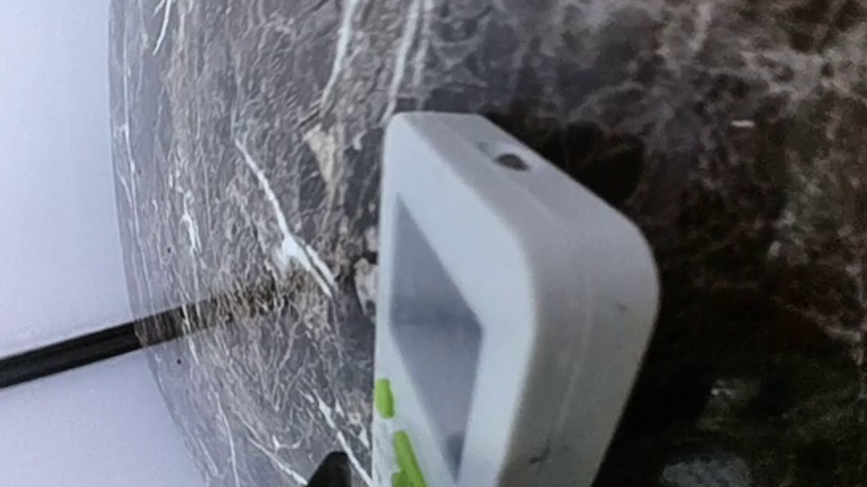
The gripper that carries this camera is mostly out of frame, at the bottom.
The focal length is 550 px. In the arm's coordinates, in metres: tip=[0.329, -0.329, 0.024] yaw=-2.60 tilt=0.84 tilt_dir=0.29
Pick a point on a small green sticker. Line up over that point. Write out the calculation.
Small green sticker: at (385, 395)
Going straight down, the gripper lands at: (445, 472)
Error right in the picture ≈ -0.013 m
Error up in the picture ≈ 0.013 m
Picture right, in the arm's axes = (cos(yaw), sin(yaw)) = (cos(-2.60), sin(-2.60)) = (-0.857, -0.516)
Picture up, in the arm's axes = (-sin(yaw), cos(yaw)) = (0.516, -0.857)
Move = error right * picture right + error up * picture up = -0.013 * (-0.857, -0.516) + 0.013 * (0.516, -0.857) = (0.018, -0.004) m
Target = tip + move = (0.329, -0.329) + (0.018, -0.004) = (0.347, -0.333) m
Length of the move = sqrt(0.018^2 + (-0.004)^2) = 0.018 m
Lined up to begin with (within 0.02 m)? 0.018 < 0.02, so yes
